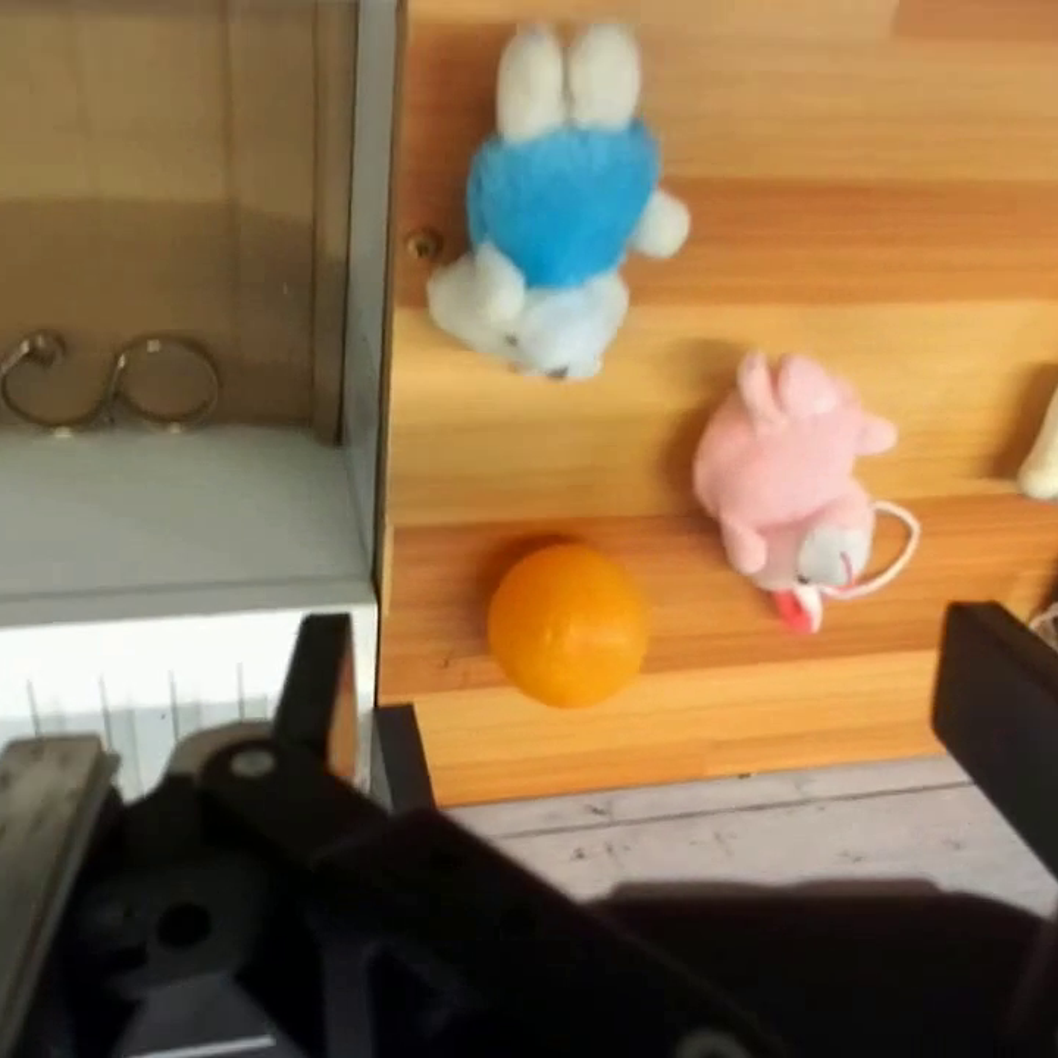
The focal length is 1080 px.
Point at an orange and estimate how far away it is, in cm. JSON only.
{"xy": [565, 625], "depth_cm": 27.5}
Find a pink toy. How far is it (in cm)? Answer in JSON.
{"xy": [785, 456], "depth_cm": 26.8}
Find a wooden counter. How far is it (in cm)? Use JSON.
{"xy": [932, 134], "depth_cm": 24.8}
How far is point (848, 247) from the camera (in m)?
0.260
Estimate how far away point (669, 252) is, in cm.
24.0
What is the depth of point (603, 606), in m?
0.278
